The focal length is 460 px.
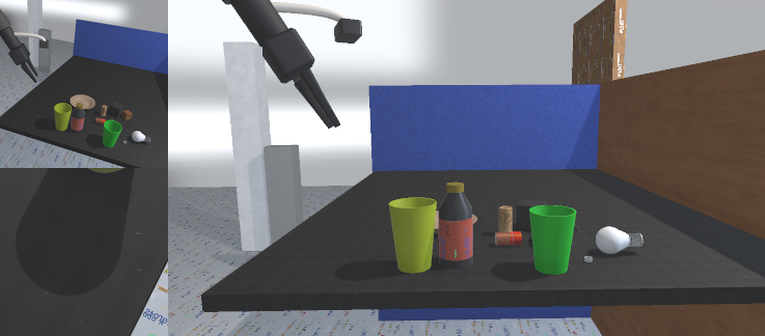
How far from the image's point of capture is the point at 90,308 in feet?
1.23

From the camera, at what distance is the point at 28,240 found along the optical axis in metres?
0.37

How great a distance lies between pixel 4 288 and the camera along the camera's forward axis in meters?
0.37

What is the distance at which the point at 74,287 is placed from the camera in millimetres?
375
